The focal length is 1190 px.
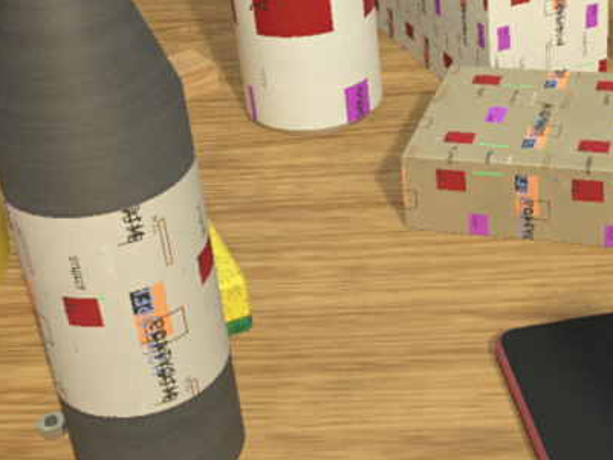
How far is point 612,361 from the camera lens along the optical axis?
1.413 feet

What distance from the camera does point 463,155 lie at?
0.51 m

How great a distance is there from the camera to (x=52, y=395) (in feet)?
1.53

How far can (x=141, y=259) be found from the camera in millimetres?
358

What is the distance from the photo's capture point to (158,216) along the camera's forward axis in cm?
35.6

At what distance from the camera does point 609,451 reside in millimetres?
393

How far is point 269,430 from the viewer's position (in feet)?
1.42

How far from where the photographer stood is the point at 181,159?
1.175 ft
